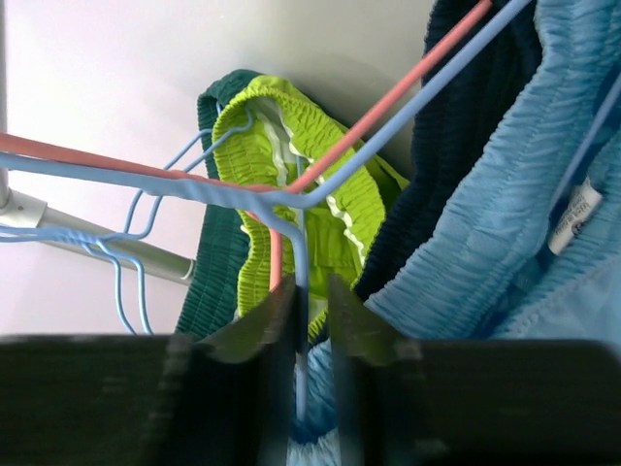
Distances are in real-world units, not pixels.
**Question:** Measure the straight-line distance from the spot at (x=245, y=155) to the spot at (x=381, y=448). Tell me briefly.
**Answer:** Close to 10.8 inches.

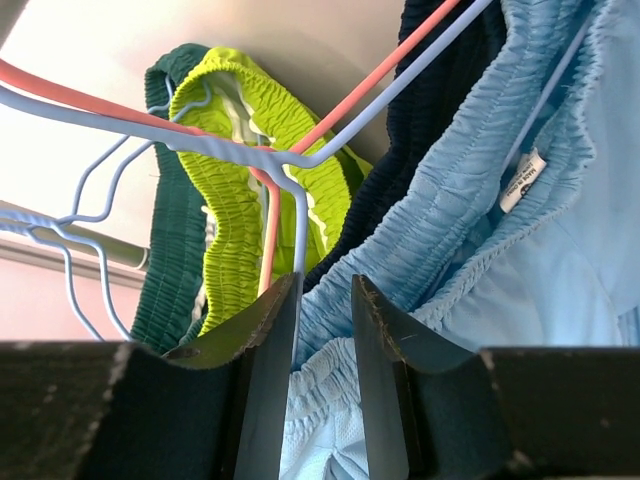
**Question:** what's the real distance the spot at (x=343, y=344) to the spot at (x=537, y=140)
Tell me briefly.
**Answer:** Straight line: 4.8 inches.

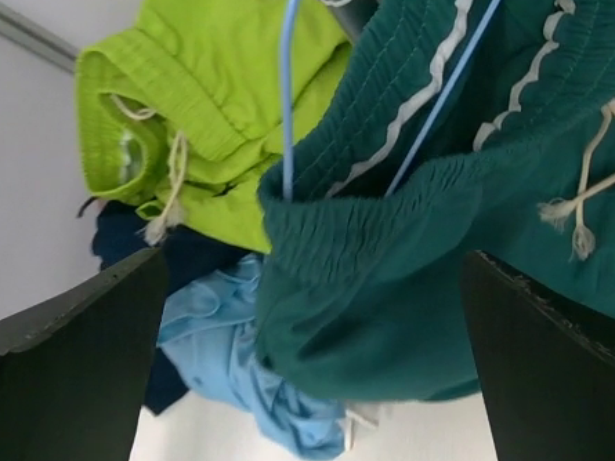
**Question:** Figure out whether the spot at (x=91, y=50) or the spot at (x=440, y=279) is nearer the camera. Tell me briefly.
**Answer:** The spot at (x=440, y=279) is closer to the camera.

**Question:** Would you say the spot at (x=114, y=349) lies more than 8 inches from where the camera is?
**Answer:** No

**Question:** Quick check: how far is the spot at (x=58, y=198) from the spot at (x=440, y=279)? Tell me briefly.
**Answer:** approx 25.0 inches

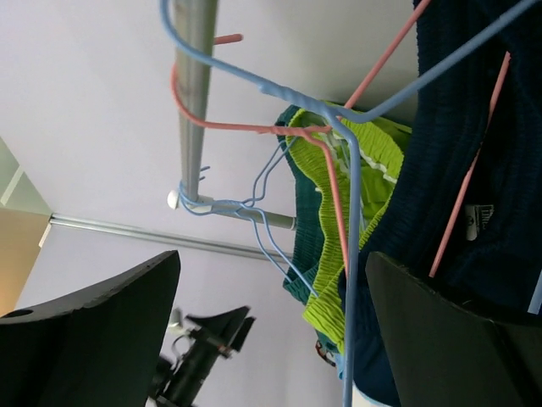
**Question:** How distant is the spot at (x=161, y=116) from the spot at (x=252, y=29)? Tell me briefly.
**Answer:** approx 9.4 inches

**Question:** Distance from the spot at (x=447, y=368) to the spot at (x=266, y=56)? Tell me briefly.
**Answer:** Looks like 18.0 inches.

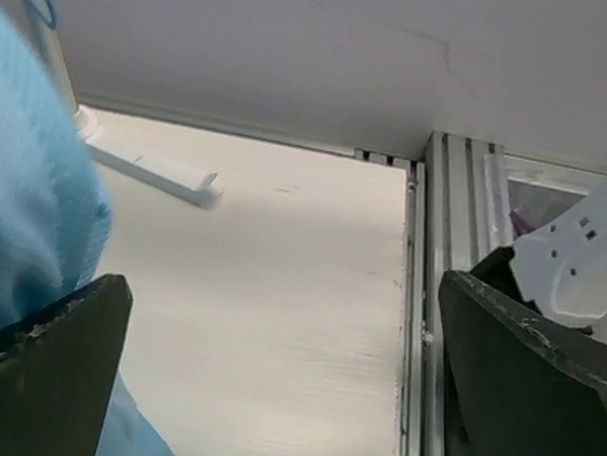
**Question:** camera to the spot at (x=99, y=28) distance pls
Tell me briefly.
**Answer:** Maybe 26.4 inches.

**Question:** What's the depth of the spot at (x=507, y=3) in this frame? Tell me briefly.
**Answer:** 22.8 inches, roughly.

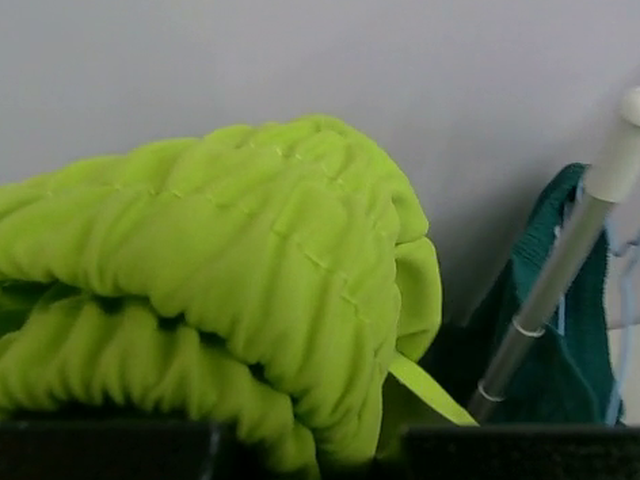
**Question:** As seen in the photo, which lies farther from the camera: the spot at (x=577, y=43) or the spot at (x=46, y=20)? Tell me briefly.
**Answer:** That's the spot at (x=577, y=43).

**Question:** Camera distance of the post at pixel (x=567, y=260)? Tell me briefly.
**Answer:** 13.4 inches.

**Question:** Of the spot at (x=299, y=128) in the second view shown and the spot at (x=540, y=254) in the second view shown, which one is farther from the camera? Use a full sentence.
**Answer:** The spot at (x=299, y=128) in the second view shown, it's more distant.

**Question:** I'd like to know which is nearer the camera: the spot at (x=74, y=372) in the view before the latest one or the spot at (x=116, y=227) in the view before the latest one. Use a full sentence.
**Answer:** The spot at (x=74, y=372) in the view before the latest one is nearer the lens.

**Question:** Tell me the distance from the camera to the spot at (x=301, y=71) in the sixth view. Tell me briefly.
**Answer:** Somewhere near 16.1 inches.

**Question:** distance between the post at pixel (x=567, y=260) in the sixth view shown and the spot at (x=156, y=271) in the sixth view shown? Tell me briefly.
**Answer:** About 13.0 inches apart.

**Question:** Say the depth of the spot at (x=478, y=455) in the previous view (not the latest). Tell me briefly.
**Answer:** 4.9 inches or so.

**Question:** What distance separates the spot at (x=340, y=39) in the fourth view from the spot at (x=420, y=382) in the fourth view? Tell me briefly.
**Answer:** About 17.1 inches.

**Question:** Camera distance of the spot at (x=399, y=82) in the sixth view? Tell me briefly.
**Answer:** 17.3 inches or so.

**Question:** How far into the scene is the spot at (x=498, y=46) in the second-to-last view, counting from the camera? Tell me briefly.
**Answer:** Estimated at 24.3 inches.

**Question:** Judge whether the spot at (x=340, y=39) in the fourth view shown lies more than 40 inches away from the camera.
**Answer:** No

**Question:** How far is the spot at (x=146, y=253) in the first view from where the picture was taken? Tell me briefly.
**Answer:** I'd estimate 12.6 inches.

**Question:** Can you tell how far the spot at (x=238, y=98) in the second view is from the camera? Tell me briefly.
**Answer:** It's 11.9 inches away.

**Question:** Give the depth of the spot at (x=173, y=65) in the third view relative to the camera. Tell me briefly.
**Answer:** It's 21.0 inches away.

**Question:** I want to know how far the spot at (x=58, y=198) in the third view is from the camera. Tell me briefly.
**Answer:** Maybe 30.8 inches.

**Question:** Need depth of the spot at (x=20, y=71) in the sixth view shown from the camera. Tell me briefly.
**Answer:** Somewhere near 14.2 inches.

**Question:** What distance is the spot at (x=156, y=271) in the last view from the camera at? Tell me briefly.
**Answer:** That's 2.5 inches.

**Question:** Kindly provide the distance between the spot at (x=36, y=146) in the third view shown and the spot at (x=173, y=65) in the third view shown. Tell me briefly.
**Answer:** Estimated: 12.8 inches.

